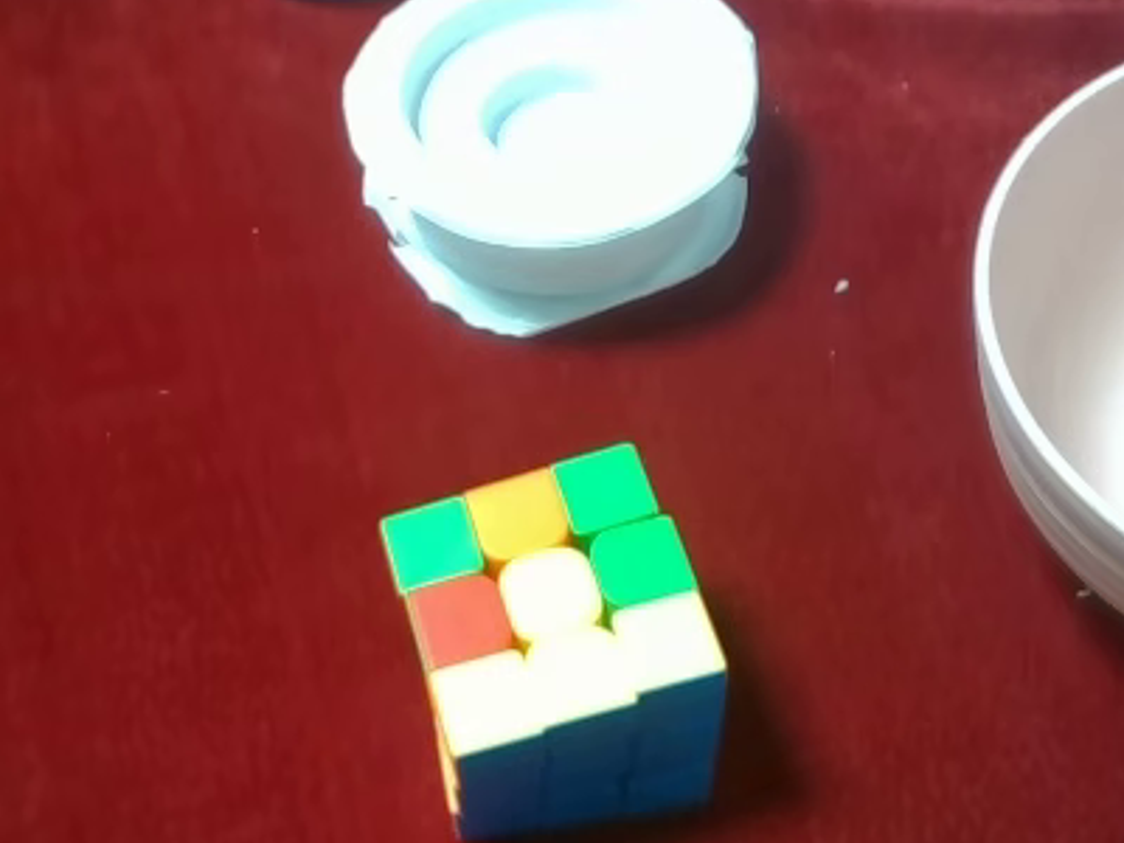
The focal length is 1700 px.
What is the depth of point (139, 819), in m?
0.37
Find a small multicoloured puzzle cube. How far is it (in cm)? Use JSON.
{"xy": [569, 650], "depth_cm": 32.1}
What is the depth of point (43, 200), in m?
0.46
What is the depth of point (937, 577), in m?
0.38
